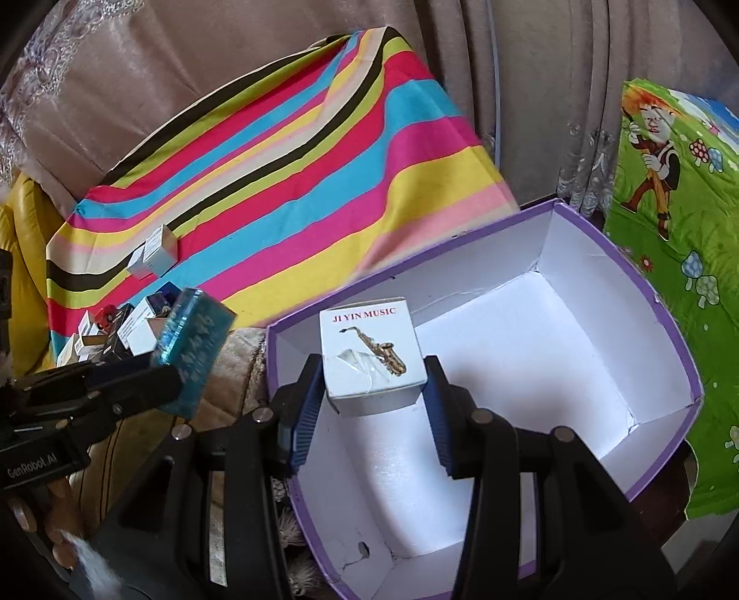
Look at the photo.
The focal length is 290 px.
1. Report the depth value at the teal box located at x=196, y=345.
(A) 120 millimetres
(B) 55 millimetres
A
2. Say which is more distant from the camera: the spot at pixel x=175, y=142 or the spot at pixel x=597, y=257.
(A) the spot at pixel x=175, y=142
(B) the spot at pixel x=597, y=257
A
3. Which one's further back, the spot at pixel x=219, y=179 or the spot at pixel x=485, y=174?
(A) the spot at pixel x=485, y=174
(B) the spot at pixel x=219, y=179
B
